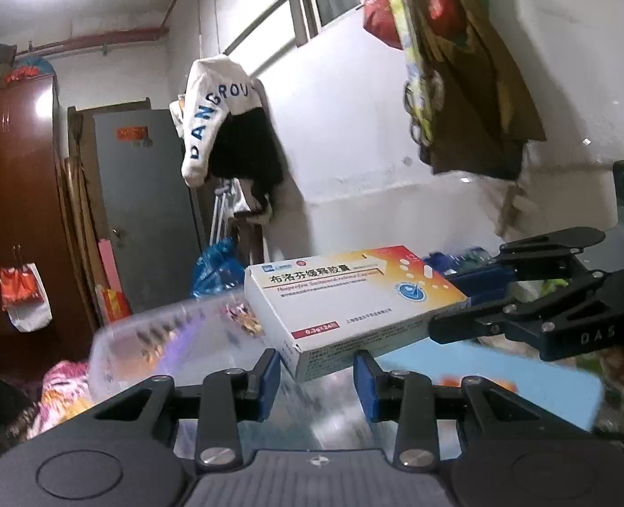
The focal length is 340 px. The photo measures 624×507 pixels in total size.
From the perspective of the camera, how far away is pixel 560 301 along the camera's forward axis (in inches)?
5.29

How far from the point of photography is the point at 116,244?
2.32m

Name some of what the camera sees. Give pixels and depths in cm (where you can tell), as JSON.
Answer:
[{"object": "grey door", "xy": [144, 212], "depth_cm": 246.6}, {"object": "clear plastic container", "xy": [172, 343]}, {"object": "white wall", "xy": [339, 110], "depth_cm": 118.3}]

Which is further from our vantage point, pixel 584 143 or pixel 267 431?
pixel 584 143

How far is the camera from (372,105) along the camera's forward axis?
106.0 centimetres

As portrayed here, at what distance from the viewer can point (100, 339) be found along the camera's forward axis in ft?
0.97

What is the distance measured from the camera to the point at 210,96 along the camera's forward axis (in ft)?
4.17

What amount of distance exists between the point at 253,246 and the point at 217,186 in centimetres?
62.3

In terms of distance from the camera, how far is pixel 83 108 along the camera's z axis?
2233mm

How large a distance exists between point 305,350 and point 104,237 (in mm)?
2711

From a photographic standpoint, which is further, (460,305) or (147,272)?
(147,272)

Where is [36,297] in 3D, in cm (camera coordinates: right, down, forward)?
(-182.5, 24.8, 165.7)

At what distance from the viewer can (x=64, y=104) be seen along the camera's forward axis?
2.12m

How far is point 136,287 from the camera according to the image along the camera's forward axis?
7.931ft

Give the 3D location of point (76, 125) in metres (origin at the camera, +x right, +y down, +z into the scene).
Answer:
(-1.992, -1.130, 2.190)

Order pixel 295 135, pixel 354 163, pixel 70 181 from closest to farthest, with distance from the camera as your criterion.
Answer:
pixel 354 163
pixel 295 135
pixel 70 181

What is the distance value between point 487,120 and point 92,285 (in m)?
2.62

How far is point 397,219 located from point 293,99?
723 mm
